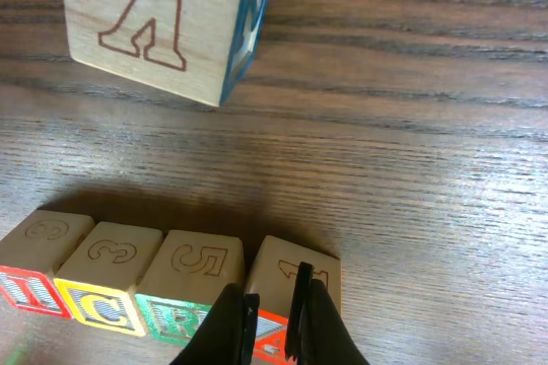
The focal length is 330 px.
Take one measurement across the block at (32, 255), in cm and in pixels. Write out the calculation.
Real size ≈ 4.1 cm
Endpoints: (20, 309), (44, 211)
Apparent size = sqrt((44 - 20)^2 + (309 - 211)^2) = 101 px
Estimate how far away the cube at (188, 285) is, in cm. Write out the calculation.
Real size ≈ 4.4 cm
Endpoints: (159, 339), (217, 235)
Apparent size = sqrt((217 - 159)^2 + (339 - 235)^2) = 119 px
Distance from the camera = focal length * real size / apparent size = 330 * 4.4 / 119 = 12.2 cm
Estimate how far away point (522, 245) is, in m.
0.10
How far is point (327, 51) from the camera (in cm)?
8.1
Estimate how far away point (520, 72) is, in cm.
7.5
